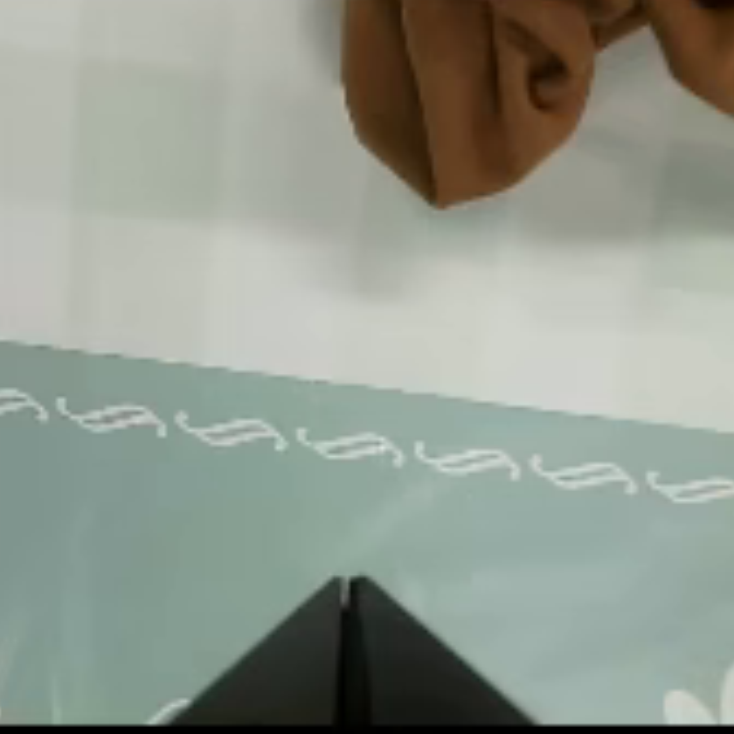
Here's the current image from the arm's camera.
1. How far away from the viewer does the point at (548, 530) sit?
Looks like 12 inches.
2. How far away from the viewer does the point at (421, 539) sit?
Looks like 12 inches.
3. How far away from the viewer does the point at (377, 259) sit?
Looks like 12 inches.
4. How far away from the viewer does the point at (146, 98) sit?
Looks like 11 inches.
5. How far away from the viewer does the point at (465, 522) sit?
Looks like 12 inches.
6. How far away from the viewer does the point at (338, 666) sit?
Looks like 6 inches.
